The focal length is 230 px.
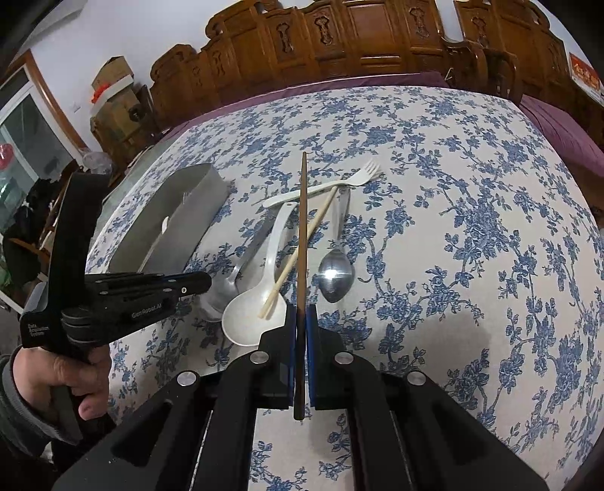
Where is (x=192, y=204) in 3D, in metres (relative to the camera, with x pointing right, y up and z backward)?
(-0.140, 0.065, -0.274)

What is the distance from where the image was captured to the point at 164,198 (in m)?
0.34

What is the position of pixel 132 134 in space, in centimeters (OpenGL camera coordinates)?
(-134.2, 96.0, -130.9)

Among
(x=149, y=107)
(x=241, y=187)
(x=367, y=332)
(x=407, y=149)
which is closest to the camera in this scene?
(x=367, y=332)

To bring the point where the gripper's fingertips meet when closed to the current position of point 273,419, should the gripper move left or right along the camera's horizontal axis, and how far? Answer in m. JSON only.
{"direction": "left", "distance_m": 0.023}

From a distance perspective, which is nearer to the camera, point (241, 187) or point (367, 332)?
point (367, 332)

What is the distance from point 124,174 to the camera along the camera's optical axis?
54.29 inches

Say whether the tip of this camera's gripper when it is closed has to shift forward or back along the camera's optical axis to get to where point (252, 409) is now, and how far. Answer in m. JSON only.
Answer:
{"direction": "back", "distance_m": 0.069}

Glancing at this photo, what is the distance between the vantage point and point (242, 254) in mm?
255

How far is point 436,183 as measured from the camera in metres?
0.23

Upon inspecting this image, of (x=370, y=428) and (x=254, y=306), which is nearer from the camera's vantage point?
(x=370, y=428)

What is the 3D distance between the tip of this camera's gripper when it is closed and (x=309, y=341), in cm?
3.6

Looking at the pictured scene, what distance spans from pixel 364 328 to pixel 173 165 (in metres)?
0.61

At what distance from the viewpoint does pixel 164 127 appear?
5.029 ft

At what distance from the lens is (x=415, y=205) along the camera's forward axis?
0.22 metres

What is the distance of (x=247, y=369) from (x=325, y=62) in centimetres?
131.2

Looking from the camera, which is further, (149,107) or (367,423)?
(149,107)

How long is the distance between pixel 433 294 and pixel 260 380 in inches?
6.10

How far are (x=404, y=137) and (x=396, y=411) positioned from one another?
0.35 metres

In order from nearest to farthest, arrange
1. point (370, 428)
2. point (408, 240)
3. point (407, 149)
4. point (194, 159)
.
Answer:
point (370, 428) → point (408, 240) → point (407, 149) → point (194, 159)

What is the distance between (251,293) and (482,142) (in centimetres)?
38.3

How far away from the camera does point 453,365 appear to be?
130 millimetres

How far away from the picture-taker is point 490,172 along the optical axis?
210 mm

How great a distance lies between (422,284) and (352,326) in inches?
2.73

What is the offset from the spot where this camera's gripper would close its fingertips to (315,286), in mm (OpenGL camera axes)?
(12, 8, -76)

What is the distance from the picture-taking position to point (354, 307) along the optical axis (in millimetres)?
183

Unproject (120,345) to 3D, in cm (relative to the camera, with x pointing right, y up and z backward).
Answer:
(-25.4, -12.8, -23.7)
